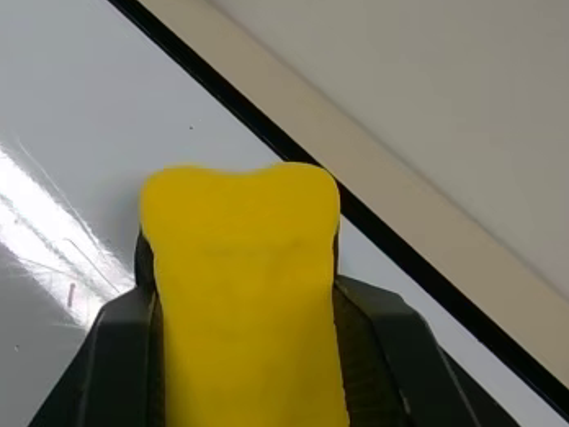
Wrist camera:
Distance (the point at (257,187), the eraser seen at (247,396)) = 37 millimetres
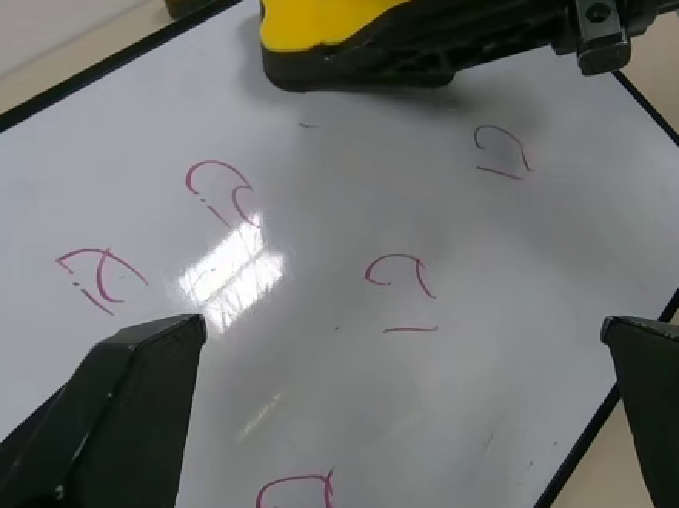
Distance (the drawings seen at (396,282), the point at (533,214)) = 73 millimetres
